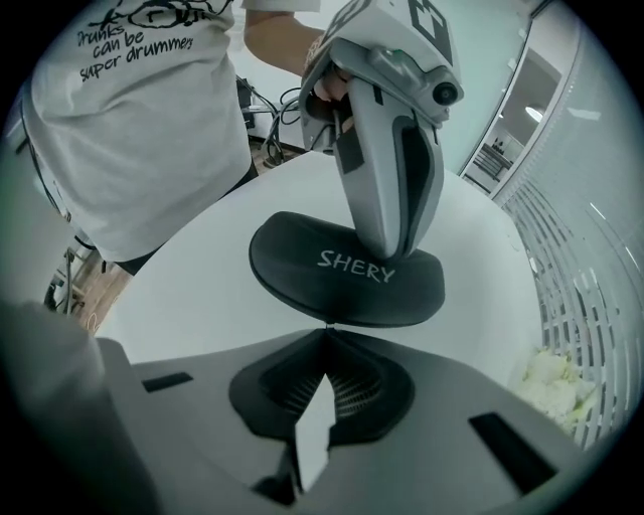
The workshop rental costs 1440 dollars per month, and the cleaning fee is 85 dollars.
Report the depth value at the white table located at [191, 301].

133 millimetres.

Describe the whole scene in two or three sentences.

A person in a white T-shirt with printed writing holds a grey hand-held gripper over a dark case on a white table. Another grey gripper part with a black opening fills the bottom of the view. A white slatted surface and something pale green and white are on the right.

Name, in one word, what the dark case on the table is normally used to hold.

Glasses

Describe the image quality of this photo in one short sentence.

The photo has a wide fisheye distortion with dark corners and a cool greenish tint.

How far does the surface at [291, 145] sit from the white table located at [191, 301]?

2198 millimetres.

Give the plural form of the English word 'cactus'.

Cacti or cactuses

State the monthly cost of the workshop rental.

1440 dollars

